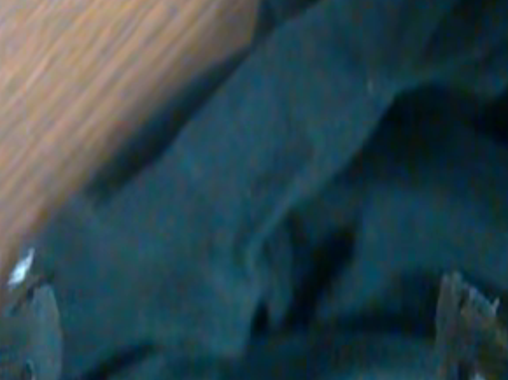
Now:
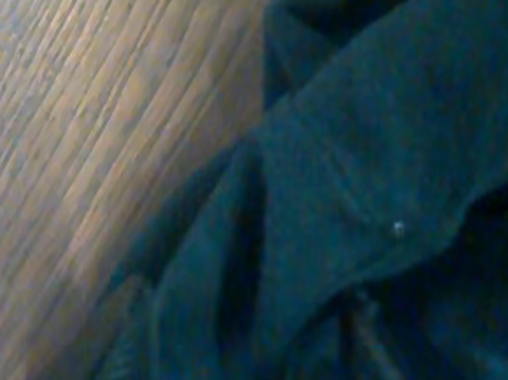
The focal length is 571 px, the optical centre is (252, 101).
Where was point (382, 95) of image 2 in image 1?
[334, 36]
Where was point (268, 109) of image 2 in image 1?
[255, 40]
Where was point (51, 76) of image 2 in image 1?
out of view
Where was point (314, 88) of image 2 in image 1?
[292, 26]
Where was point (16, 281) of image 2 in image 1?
[41, 140]
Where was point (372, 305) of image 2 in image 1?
on the gripper
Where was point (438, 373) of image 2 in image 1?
on the gripper
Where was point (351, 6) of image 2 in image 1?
out of view
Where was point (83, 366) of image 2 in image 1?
on the gripper
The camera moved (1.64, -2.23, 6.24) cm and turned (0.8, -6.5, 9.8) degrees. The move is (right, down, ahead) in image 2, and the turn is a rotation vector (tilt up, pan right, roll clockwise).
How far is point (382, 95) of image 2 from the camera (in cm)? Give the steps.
Match in image 1: (334, 36)
Lens distortion: small
With the camera's turn undone = (334, 36) rotated by (-0.8, 6.5, -9.8) degrees = (389, 24)
Shift in y = 24 - 95 = -71 px
Pixels from centre = 24 - 101 = -77 px
Depth = (focal length × move down - pixels from centre × move ahead) / shift = (571 × (-2.23) - (-77) × 6.24) / (-71) = (-1273.33 - (-480.48)) / (-71) = -792.85 / (-71) = 11.2 cm
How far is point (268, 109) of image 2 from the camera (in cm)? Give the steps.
Match in image 1: (255, 40)
Lens distortion: small
With the camera's turn undone = (255, 40) rotated by (-0.8, 6.5, -9.8) degrees = (310, 43)
Shift in y = 43 - 109 = -66 px
Pixels from centre = 43 - 101 = -58 px
Depth = (focal length × move down - pixels from centre × move ahead) / shift = (571 × (-2.23) - (-58) × 6.24) / (-66) = (-1273.33 - (-361.92)) / (-66) = -911.41 / (-66) = 13.8 cm
